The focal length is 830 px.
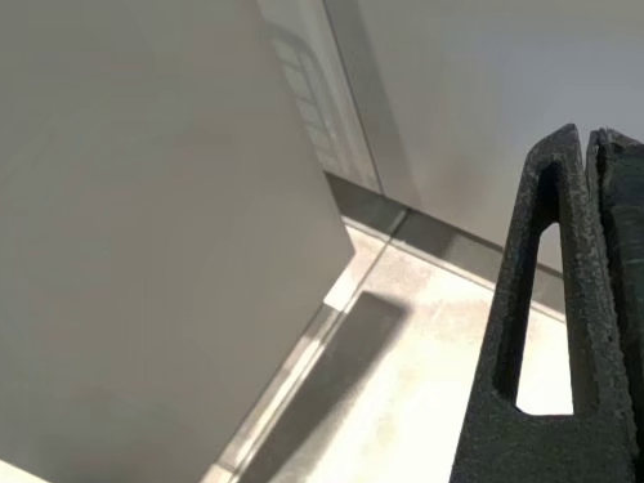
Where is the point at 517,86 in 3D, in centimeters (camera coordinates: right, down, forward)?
(13.2, -10.5, 54.8)

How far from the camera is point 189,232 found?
613 mm

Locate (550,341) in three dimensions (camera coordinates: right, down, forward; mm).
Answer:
(238, 107, 845)

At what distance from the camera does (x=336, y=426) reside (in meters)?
0.823

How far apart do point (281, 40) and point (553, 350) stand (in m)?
0.415

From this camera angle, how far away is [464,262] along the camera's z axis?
34.07 inches

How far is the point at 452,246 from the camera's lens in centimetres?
88.0

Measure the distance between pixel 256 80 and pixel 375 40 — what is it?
9.5 centimetres

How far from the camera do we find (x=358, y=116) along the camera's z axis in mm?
732

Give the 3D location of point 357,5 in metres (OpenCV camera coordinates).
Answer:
(0.026, -0.168, 0.593)

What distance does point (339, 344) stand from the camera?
0.865 meters

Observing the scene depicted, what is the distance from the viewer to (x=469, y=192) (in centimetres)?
72.0

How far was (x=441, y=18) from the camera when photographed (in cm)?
54.0

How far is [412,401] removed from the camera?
2.667 feet

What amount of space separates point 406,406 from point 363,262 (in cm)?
16.8

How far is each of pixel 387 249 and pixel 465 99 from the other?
1.059 feet
